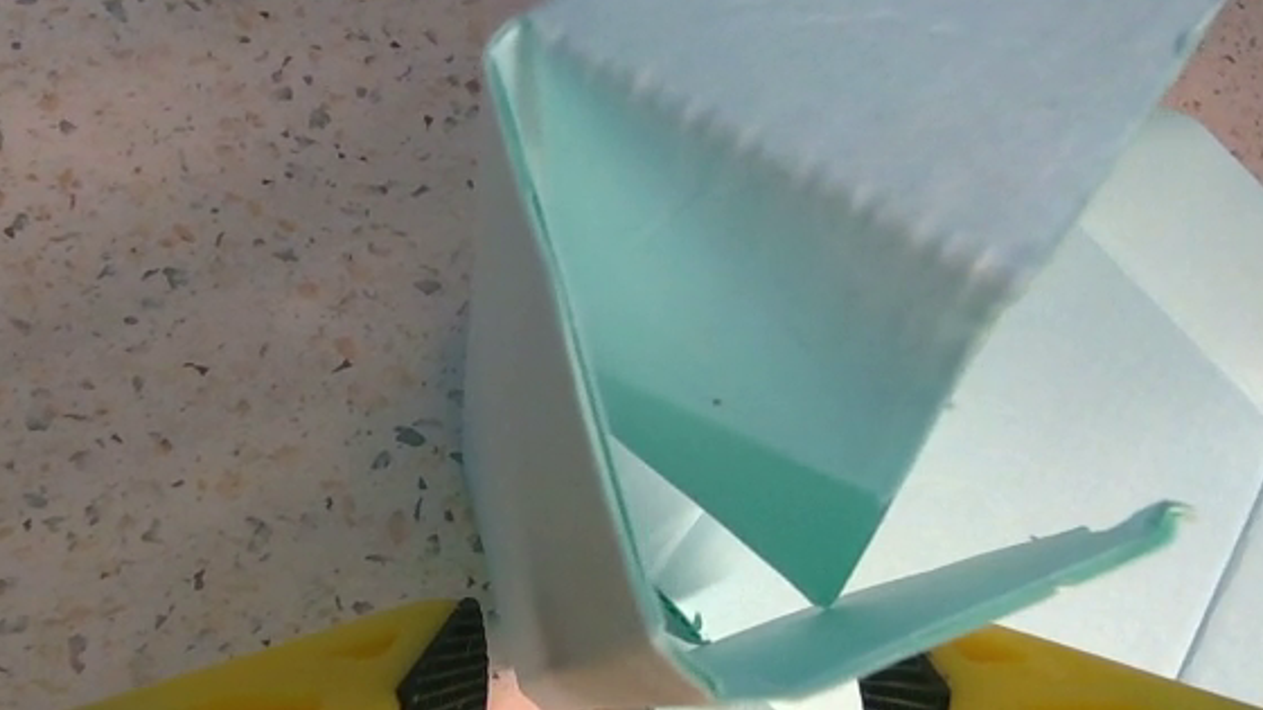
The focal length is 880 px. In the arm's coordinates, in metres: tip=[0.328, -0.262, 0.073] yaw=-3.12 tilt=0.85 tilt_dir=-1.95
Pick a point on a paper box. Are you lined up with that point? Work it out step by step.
Paper box: pixel (725, 451)
Spot straight below the gripper: (527, 625)
Error right in the image ≈ -0.006 m (as if seen from straight overhead; perspective puts the point's pixel right of the landing spot)
Error up in the image ≈ 0.017 m
Image right, in the arm's axes = (cos(yaw), sin(yaw)) = (cos(-3.12), sin(-3.12)) = (-1.000, -0.022)
Image up, in the arm's axes = (-sin(yaw), cos(yaw)) = (0.022, -1.000)
Move = error right × image right + error up × image up = -0.006 × (-1.000, -0.022) + 0.017 × (0.022, -1.000) = (0.006, -0.017) m
Target = tip + move = (0.328, -0.262) + (0.006, -0.017) = (0.334, -0.279) m
Length of the move = √(0.006² + (-0.017)²) = 0.018 m
Lined up (within 0.02 m)? 0.018 < 0.02, so yes
